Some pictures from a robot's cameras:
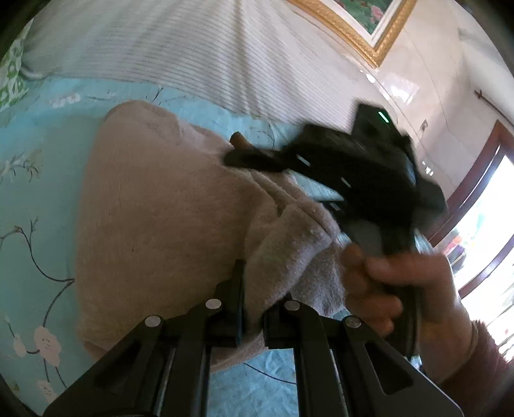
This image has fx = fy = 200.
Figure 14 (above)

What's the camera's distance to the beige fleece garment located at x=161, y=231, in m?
roughly 0.116 m

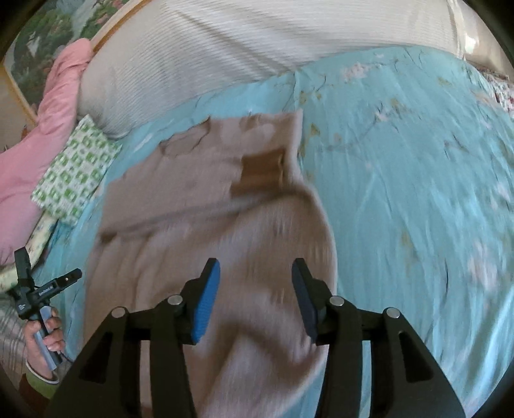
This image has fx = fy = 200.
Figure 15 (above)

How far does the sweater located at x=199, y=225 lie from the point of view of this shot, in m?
roughly 0.259 m

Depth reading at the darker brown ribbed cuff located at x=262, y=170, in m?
roughly 0.250 m

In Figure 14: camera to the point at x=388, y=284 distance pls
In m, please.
roughly 0.094 m

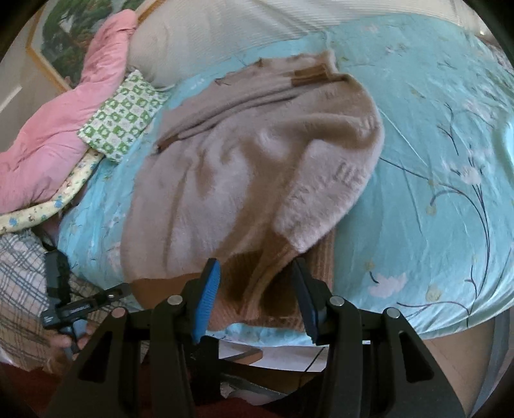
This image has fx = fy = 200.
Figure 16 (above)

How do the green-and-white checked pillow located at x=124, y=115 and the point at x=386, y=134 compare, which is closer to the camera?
the point at x=386, y=134

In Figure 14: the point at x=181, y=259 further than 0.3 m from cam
no

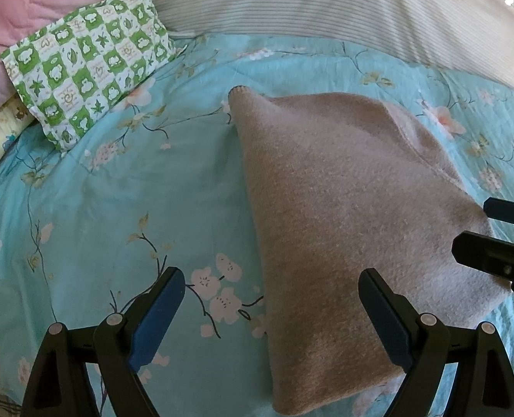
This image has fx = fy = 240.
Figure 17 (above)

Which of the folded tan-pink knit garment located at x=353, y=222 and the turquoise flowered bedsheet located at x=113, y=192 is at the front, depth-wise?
the folded tan-pink knit garment

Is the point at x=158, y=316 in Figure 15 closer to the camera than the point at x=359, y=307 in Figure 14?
yes

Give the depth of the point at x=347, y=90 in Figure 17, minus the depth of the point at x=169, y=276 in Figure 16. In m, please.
0.127 m

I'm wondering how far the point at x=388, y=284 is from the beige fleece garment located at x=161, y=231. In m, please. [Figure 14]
roughly 0.145 m

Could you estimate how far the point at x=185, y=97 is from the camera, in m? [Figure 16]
roughly 0.531 m

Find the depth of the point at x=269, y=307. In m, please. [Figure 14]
roughly 0.081 m

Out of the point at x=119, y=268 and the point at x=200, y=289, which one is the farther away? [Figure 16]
the point at x=119, y=268

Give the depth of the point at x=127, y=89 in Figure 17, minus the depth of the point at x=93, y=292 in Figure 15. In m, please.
0.087 m

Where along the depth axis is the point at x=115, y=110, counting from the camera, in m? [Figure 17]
roughly 0.340 m

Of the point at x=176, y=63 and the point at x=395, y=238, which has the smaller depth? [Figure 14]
the point at x=395, y=238

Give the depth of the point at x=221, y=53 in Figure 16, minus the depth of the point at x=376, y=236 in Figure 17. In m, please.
0.402 m

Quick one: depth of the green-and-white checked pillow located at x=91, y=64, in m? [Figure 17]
roughly 0.262 m

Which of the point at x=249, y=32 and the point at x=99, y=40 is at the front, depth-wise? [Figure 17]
the point at x=99, y=40

